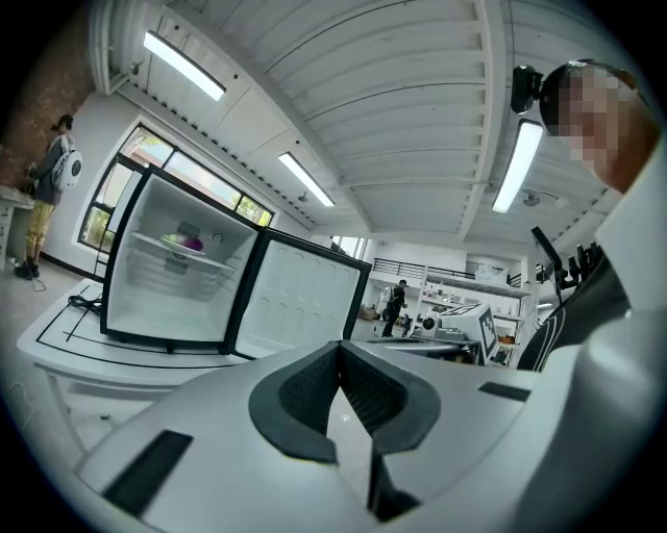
<question>From the camera, how far is pixel (445, 214) in meters? A rough figure will do.</question>
<answer>2.4</answer>
<question>between pixel (285, 150) and pixel (415, 242) which is further from camera</question>
<answer>pixel (415, 242)</answer>
<question>Nearer to camera: pixel (196, 308), or pixel (440, 251)?</question>
<answer>pixel (196, 308)</answer>
<question>Which is closest to the camera between pixel (327, 180) and pixel (447, 147)?</question>
<answer>pixel (447, 147)</answer>
<question>How far is it from pixel (440, 251) over to pixel (415, 242) in meters? A rough figure will do.</question>
<answer>0.6</answer>
<question>how far is pixel (445, 214) from pixel (196, 308) in real life
Use meters. A rough figure will do.</question>
<answer>3.3</answer>
